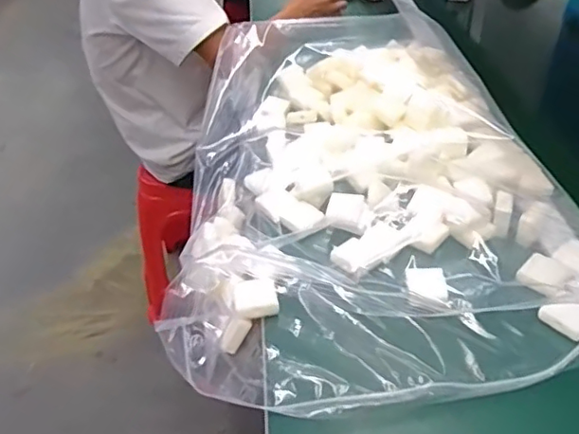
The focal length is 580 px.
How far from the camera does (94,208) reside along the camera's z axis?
232.2 cm

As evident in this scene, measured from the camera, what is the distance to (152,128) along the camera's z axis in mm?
1328

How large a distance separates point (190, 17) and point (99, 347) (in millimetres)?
1085

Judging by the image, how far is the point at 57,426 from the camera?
1.735m

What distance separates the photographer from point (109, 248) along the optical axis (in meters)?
2.053

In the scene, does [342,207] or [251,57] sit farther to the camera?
[251,57]

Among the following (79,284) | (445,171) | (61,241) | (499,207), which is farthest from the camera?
(61,241)

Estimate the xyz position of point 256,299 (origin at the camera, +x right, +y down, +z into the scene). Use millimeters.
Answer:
(-31, 79, 563)

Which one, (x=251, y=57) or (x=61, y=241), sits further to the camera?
(x=61, y=241)

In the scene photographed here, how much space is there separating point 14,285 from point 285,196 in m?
1.851

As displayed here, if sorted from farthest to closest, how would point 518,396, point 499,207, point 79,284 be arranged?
point 79,284 > point 499,207 > point 518,396

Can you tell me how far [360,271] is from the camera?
1.660 feet

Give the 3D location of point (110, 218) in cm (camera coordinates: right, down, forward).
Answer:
(-69.6, 0.3, 231.0)

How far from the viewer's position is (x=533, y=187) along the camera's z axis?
673 mm

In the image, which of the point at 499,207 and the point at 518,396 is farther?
the point at 499,207

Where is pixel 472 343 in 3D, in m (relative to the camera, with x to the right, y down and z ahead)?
(0.164, 0.113, 0.516)

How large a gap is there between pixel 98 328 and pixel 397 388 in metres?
1.469

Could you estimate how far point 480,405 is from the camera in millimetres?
467

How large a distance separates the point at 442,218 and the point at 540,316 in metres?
0.149

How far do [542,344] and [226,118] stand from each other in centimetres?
56.1

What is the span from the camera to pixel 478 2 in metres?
2.127

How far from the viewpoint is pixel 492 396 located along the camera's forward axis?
471mm

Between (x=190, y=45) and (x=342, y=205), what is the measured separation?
19.06 inches
